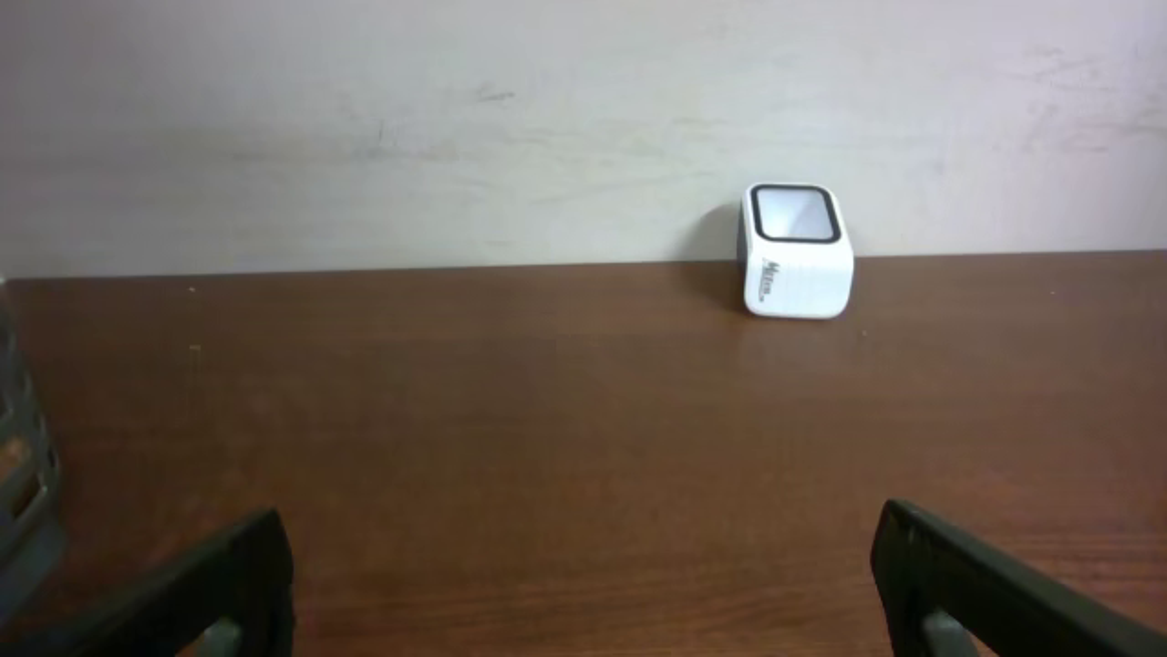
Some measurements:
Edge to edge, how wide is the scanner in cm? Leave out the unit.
9.4

